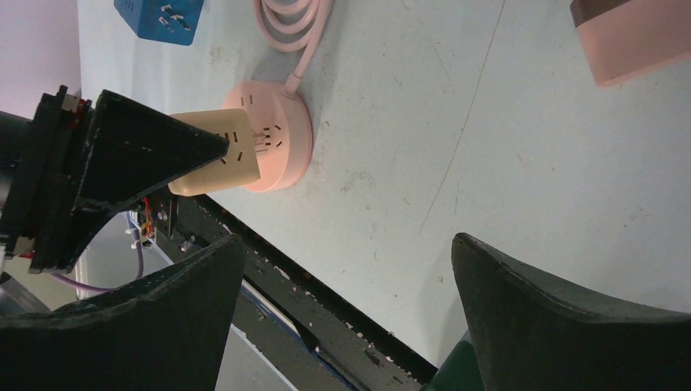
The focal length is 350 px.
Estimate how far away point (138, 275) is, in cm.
59.3
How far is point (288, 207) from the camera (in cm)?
34.6
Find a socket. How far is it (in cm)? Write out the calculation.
Position in the image: (277, 112)
Edges: (258, 81), (286, 187)
Size in pixels = sqrt((286 - 258)^2 + (187 - 81)^2) = 110 px
True size: about 9.4 cm
Depth = focal length * true size / size in pixels = 350 * 9.4 / 110 = 29.9 cm
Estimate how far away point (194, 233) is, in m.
0.465
